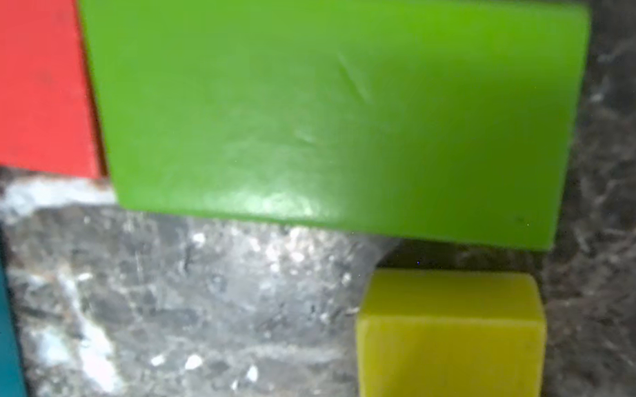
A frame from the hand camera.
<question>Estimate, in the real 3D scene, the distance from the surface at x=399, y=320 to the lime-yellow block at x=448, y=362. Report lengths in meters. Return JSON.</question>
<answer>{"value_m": 0.01}</answer>
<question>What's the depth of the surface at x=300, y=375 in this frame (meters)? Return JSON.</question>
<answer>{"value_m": 0.10}</answer>
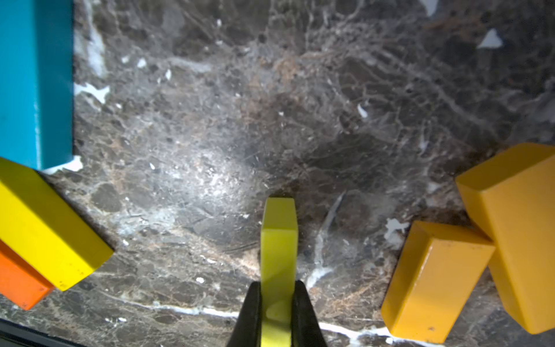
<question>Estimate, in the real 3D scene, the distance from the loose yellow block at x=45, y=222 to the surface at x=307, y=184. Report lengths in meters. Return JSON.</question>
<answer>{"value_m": 0.13}</answer>
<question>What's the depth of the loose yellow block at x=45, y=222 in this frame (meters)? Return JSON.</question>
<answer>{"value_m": 0.10}</answer>
